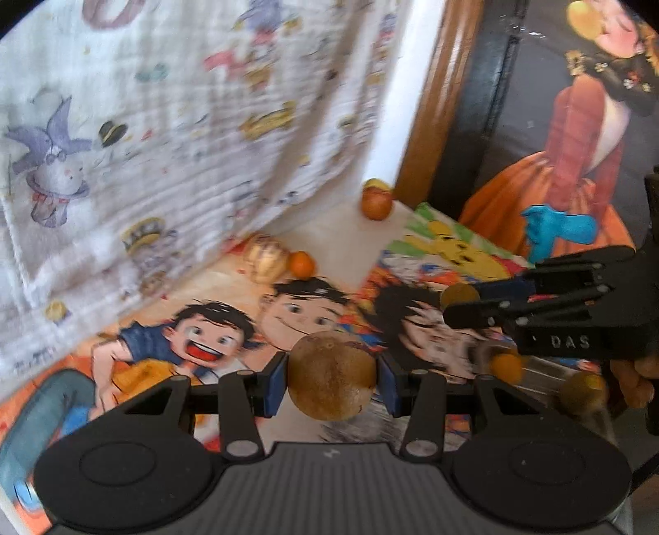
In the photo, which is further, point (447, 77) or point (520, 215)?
point (520, 215)

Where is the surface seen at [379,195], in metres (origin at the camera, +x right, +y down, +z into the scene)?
(0.084, -0.157, 0.519)

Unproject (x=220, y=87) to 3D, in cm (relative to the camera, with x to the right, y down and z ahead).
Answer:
(-7.5, -13.2, 16.3)

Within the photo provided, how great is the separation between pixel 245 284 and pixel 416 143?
0.46m

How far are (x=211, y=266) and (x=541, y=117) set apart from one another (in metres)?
0.83

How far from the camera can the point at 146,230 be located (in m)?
0.17

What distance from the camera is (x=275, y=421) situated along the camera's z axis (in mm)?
188

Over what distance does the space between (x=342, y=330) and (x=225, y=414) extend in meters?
0.21

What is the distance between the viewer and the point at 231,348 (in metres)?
0.24

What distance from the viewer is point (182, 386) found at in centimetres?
8.3

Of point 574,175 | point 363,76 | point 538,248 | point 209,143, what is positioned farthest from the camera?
point 538,248

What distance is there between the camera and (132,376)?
7.09 inches

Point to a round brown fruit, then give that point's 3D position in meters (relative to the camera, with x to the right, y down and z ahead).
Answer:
[332, 375], at (0.000, 0.040, 0.131)

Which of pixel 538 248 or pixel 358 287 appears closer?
pixel 358 287

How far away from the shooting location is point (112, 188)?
13.2 cm

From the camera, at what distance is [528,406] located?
0.07 meters

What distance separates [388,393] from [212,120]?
19.8 centimetres

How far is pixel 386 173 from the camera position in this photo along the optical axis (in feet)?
2.02
